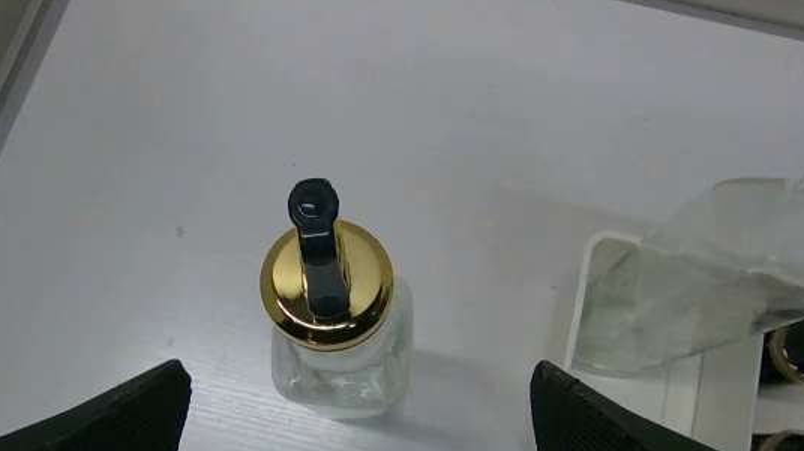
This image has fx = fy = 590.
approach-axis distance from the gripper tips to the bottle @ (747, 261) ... 7 cm
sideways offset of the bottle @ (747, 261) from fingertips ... 14 cm to the right
